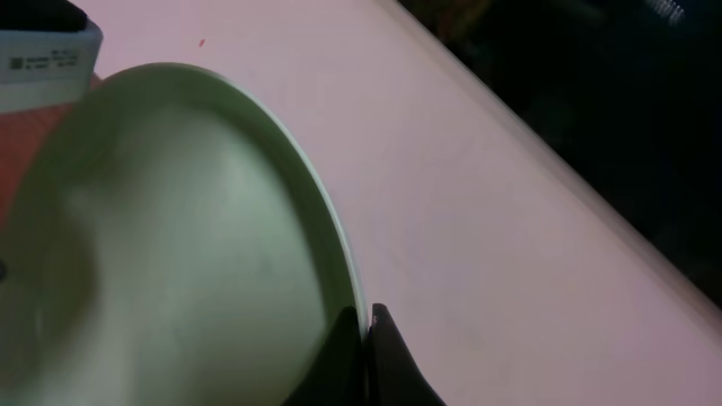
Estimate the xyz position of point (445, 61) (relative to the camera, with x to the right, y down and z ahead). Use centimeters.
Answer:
(10.7, -17.2, 44.8)

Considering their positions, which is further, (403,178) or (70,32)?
(403,178)

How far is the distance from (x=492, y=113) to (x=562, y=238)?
0.17 meters

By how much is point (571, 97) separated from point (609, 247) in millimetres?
185

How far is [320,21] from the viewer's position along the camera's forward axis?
457 millimetres

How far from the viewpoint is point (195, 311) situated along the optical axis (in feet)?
0.41

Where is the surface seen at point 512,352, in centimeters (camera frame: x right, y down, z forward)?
(21.1, 20.5, 49.5)

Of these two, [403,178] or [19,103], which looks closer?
[19,103]

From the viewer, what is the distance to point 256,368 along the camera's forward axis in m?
0.12

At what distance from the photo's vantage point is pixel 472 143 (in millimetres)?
443

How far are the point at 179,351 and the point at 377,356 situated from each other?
9.3 centimetres

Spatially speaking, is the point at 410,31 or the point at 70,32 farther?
the point at 410,31

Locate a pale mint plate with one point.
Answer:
(169, 248)

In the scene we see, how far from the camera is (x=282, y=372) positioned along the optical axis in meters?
0.12

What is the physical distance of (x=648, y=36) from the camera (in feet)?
1.32

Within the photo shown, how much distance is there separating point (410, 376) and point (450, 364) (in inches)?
20.65

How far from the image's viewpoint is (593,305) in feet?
1.48

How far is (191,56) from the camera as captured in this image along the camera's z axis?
1.692 ft
